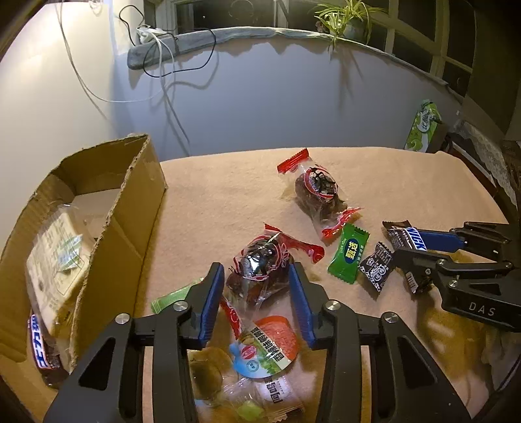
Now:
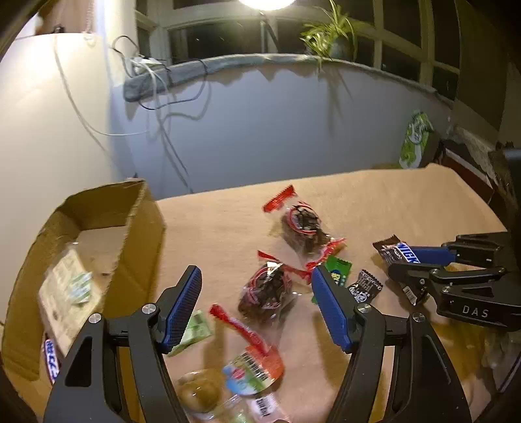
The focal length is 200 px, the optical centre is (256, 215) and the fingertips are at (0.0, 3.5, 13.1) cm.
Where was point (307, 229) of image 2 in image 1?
[324, 193]
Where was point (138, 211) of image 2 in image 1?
[138, 164]
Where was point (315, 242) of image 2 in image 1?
[332, 208]
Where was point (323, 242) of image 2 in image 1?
[339, 209]
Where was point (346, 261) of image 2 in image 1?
[364, 230]
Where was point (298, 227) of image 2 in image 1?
[315, 189]
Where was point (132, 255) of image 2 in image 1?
[129, 212]
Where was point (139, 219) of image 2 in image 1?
[139, 173]
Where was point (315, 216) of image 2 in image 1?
[332, 180]
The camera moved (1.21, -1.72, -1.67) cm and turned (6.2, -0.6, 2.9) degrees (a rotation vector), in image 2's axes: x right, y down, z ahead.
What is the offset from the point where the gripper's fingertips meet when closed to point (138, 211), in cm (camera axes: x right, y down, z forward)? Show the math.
Same point in image 1: (138, 164)
Lens distortion: too large to triangulate
Estimated depth ≈ 15.3 cm
Right of the camera ≈ -10.3 cm
Down from the camera ≈ -0.3 cm
Offset = (right, down, depth) - fingertips = (-10.3, -0.3, 15.3) - (0.0, 3.5, 13.1) = (-10.3, -3.8, 2.2) cm
Would the fingertips close on that exact spot? no
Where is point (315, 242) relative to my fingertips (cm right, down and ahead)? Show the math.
Same point in image 1: (332, 208)
Lens distortion: too large to triangulate
Estimated depth ≈ 17.9 cm
Right of the camera ≈ 5.5 cm
Down from the camera ≈ 2.5 cm
Offset = (right, down, depth) - fingertips = (5.5, 2.5, 17.9) - (0.0, 3.5, 13.1) = (5.5, -1.0, 4.8) cm
Would the fingertips close on that exact spot? no
